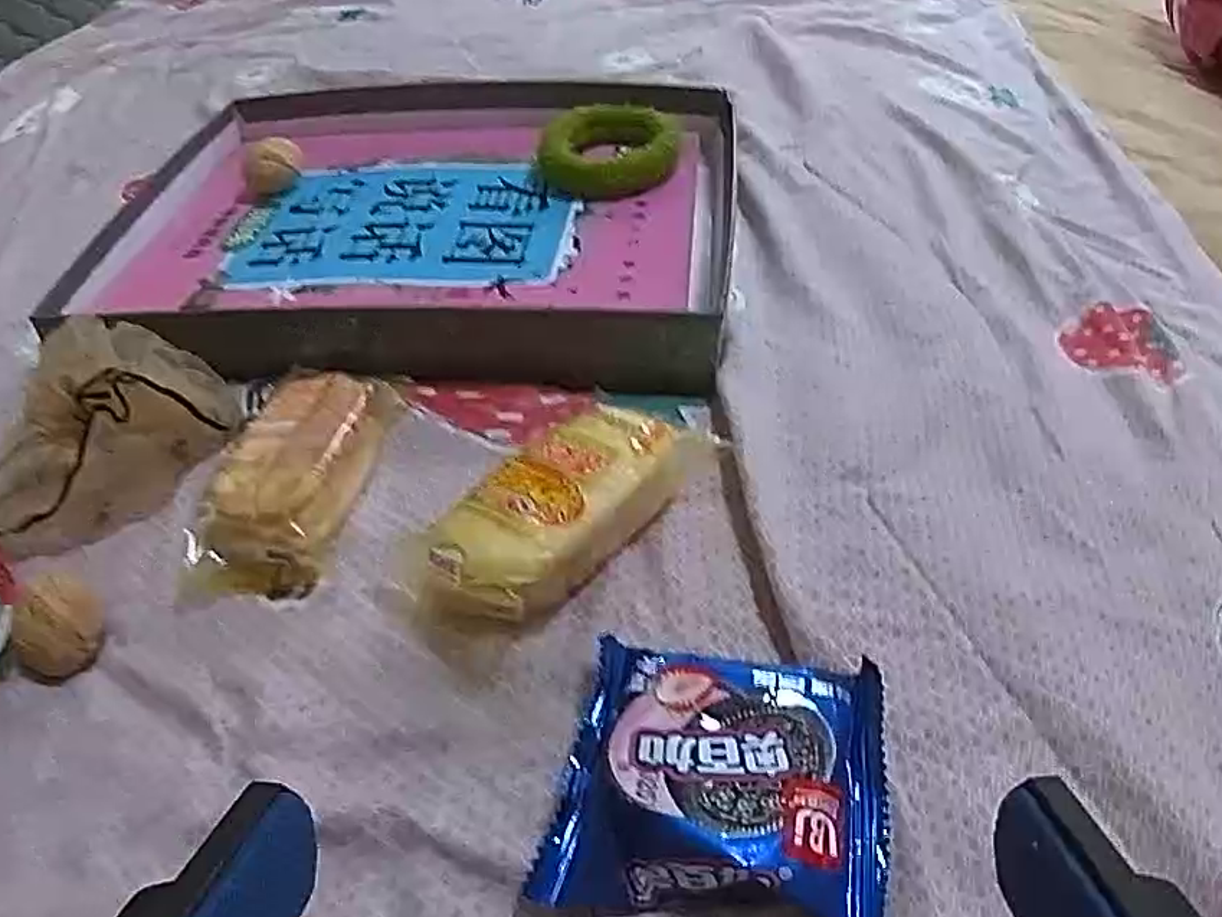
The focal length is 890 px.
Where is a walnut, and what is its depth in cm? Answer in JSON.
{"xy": [58, 615], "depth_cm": 21.8}
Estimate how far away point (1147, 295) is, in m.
0.377
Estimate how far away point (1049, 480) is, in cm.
28.5
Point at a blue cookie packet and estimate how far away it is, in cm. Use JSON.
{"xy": [713, 778], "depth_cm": 18.8}
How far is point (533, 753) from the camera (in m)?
0.212
